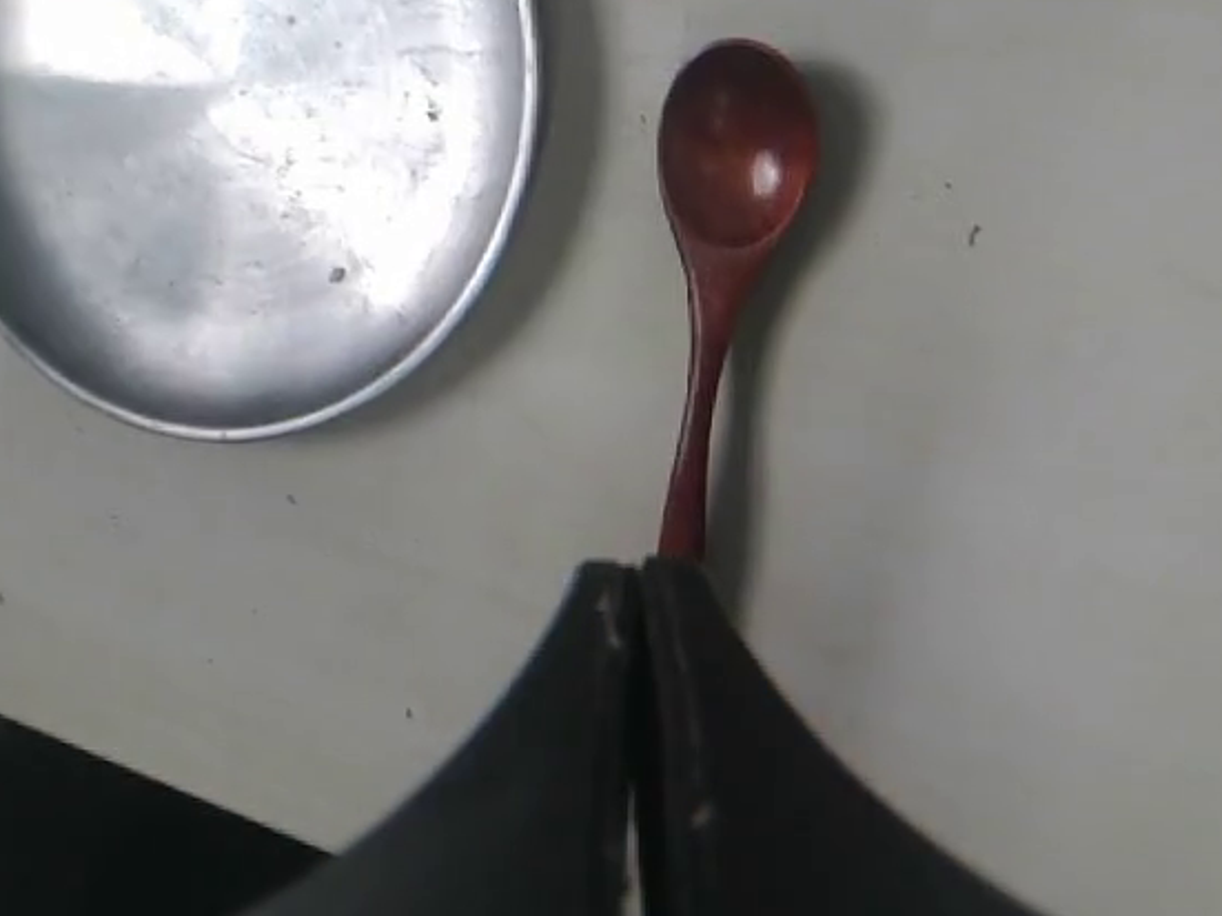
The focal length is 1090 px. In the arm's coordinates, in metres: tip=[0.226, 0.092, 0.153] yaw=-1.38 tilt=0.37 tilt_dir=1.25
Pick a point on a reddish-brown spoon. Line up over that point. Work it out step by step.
Reddish-brown spoon: at (737, 143)
Spot straight below the gripper: (845, 367)
Offset right in the image ~ -0.027 m
Offset up in the image ~ 0.055 m
Image right, in the arm's axes = (cos(yaw), sin(yaw)) = (cos(-1.38), sin(-1.38)) = (0.190, -0.982)
Image up, in the arm's axes = (-sin(yaw), cos(yaw)) = (0.982, 0.190)
Move = offset right * image right + offset up * image up = -0.027 * (0.190, -0.982) + 0.055 * (0.982, 0.190) = (0.049, 0.037) m
Goal = tip + move = (0.226, 0.092) + (0.049, 0.037) = (0.275, 0.129) m
Distance to move = sqrt(0.049**2 + 0.037**2) = 0.061 m
Lined up before moving (within 0.02 m)? 0.061 >= 0.02, so no
